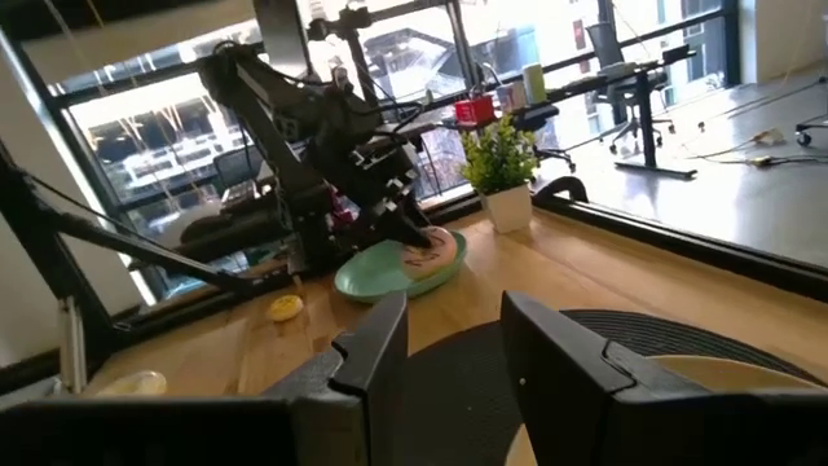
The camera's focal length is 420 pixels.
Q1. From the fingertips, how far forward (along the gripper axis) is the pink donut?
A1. About 15.4 inches

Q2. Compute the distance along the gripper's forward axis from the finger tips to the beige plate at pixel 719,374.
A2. About 4.6 inches

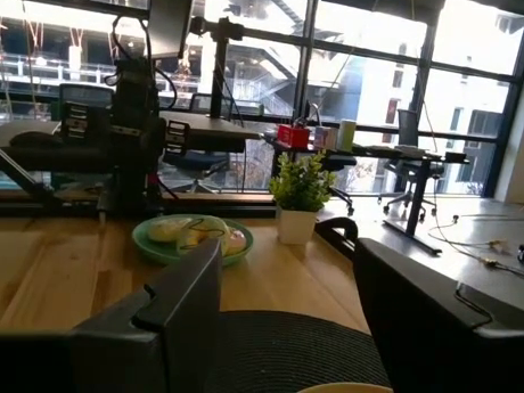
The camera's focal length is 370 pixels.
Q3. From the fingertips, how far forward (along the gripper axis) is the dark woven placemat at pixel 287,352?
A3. About 8.1 inches

